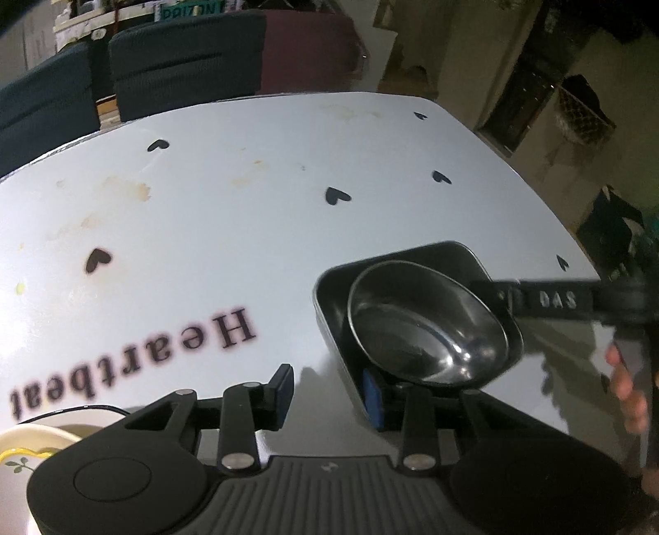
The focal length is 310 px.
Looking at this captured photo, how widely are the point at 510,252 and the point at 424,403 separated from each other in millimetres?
297

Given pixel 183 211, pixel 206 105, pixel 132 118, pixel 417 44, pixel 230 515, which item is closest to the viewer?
pixel 230 515

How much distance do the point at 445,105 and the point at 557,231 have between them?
250.2cm

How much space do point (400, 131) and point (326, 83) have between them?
1577 millimetres

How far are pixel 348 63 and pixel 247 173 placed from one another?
73.02 inches

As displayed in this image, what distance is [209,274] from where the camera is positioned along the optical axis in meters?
0.219

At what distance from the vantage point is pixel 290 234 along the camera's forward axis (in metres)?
0.252

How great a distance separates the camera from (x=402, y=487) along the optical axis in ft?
0.173

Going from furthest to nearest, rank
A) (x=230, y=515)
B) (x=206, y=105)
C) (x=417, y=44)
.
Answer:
1. (x=417, y=44)
2. (x=206, y=105)
3. (x=230, y=515)

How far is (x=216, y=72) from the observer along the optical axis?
553mm

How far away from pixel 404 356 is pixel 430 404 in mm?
106

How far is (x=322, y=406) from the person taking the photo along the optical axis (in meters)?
0.189

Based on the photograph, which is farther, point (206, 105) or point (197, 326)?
point (206, 105)

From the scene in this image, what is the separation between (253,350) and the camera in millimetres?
198

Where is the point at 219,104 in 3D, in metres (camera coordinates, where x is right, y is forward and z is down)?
(-0.156, 0.350, -0.278)

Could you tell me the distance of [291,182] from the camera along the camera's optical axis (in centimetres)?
28.6

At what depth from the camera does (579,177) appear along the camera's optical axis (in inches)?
52.35

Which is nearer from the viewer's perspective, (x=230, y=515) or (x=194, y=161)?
(x=230, y=515)

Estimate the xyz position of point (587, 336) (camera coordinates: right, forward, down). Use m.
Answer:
(0.317, 0.278, 0.043)

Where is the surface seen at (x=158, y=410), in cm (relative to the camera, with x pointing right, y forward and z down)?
(-5.4, 8.1, 3.4)

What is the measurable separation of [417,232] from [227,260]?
17.8 cm

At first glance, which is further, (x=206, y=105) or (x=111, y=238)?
(x=206, y=105)

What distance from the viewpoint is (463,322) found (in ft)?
0.654
